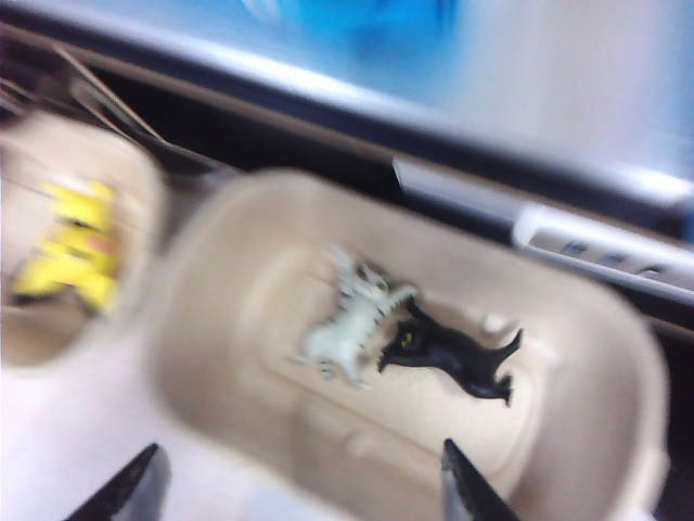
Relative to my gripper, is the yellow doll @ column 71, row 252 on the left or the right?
left
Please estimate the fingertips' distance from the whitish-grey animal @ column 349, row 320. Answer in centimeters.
approximately 13.8 cm
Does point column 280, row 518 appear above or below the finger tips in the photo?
below
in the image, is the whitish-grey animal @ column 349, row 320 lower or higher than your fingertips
higher
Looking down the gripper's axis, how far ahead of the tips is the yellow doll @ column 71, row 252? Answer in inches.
approximately 5.7 in
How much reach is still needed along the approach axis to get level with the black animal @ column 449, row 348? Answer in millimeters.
approximately 99 mm
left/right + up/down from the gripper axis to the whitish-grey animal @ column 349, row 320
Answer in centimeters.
0.5 cm right, 6.5 cm down
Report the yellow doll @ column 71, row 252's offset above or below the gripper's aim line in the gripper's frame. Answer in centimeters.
4.3 cm down
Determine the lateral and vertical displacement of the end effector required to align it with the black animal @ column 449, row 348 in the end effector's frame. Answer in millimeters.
48 mm right, 61 mm down
